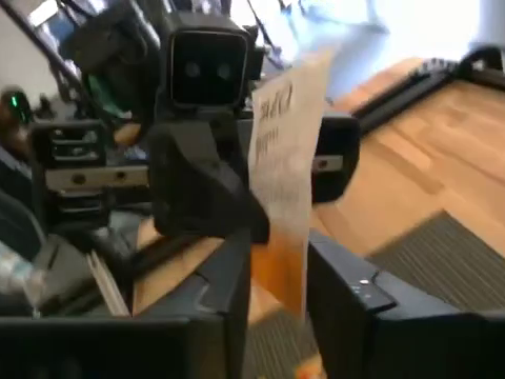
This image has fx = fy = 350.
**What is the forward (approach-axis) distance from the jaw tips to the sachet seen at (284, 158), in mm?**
9

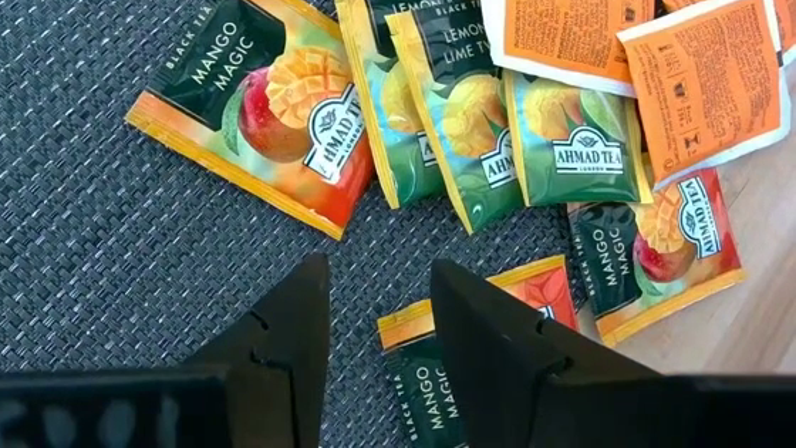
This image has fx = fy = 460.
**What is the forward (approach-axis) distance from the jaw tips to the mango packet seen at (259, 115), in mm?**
49

